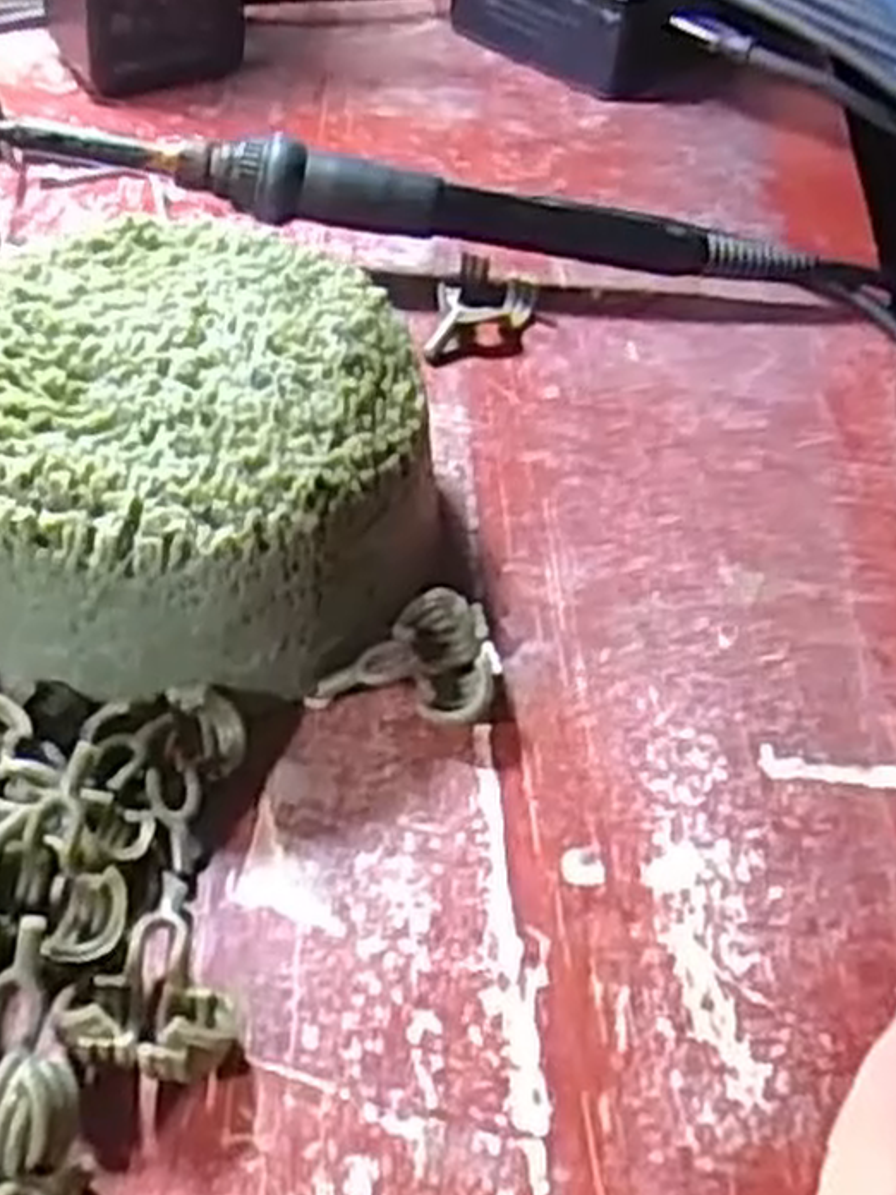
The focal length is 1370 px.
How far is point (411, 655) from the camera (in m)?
0.245
